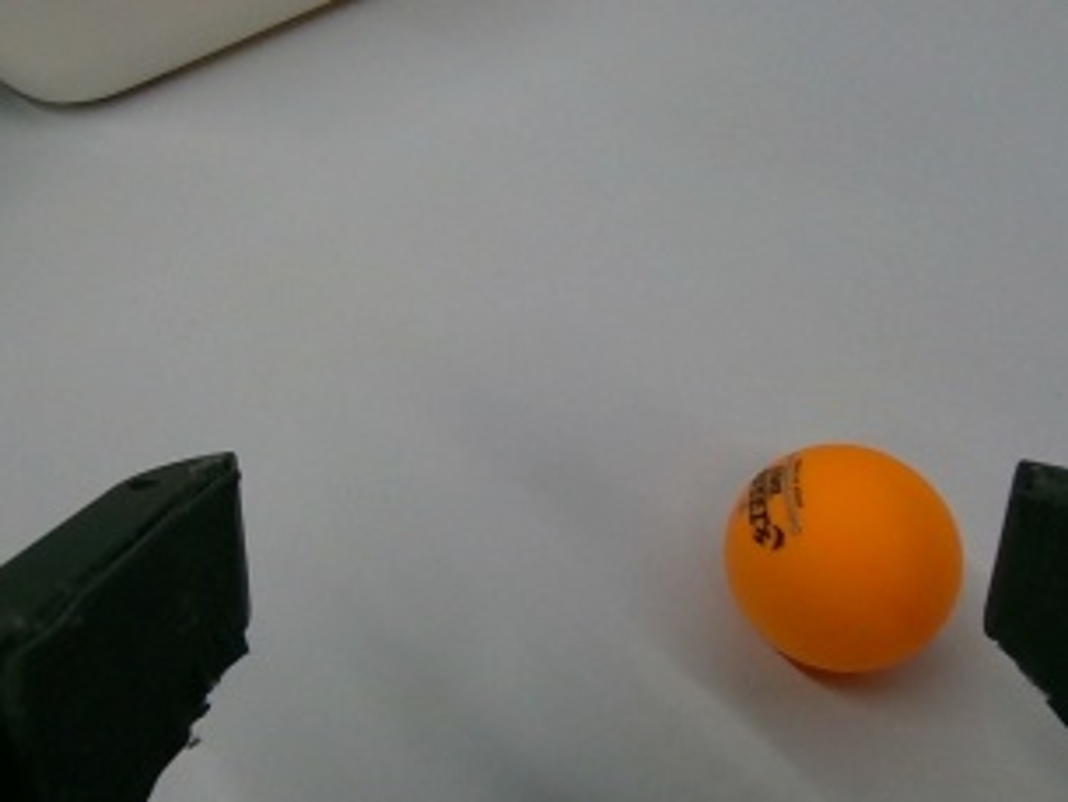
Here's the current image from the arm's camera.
Question: Estimate depth: the ball. Use centimeters.
Answer: 12.0 centimeters

Question: how wide would u say the ball is
Use centimeters.
Answer: 3.8 centimeters

